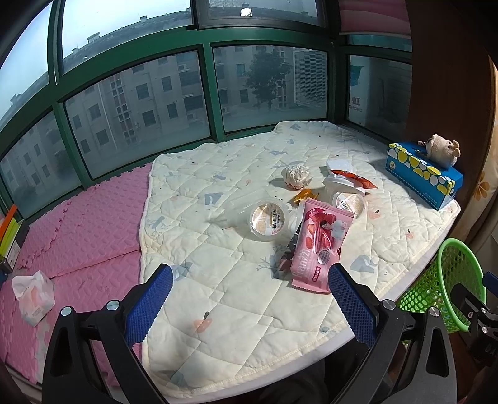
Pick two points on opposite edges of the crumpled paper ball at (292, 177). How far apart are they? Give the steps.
Actual span ~ 6.0 cm
Edges: (284, 181), (309, 172)
Span in pixels = sqrt((309 - 284)**2 + (181 - 172)**2) = 27 px
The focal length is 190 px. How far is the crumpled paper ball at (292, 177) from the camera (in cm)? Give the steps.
Depth = focal length * actual span / span in pixels = 190 * 6.0 / 27 = 42.2 cm
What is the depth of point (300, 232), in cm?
26.7
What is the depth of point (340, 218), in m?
0.260
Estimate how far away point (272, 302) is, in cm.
23.5
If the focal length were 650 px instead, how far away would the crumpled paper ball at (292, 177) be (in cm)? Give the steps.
Depth = focal length * actual span / span in pixels = 650 * 6.0 / 27 = 144.4 cm
